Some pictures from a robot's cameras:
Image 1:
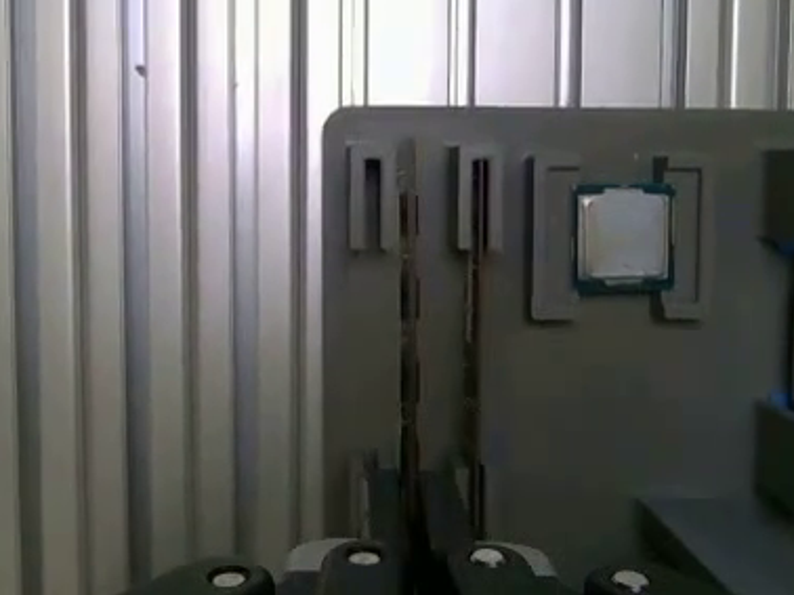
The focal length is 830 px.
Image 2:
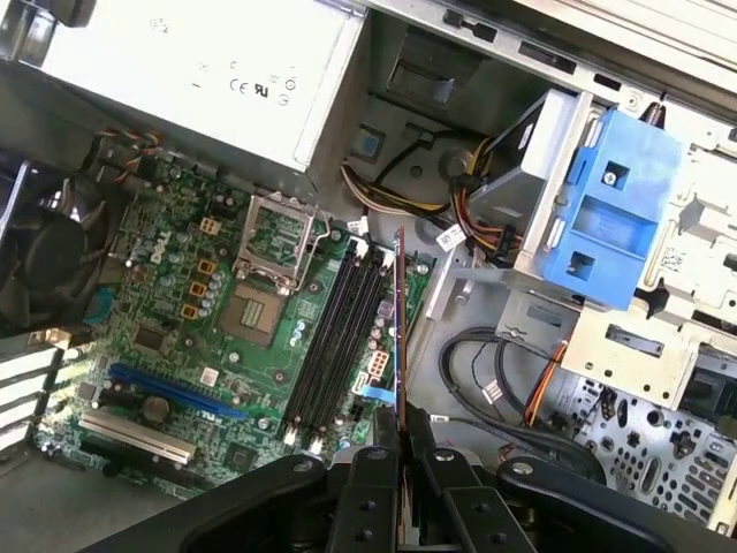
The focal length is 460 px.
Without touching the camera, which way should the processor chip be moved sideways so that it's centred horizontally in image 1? Left.
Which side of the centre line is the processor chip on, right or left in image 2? Left.
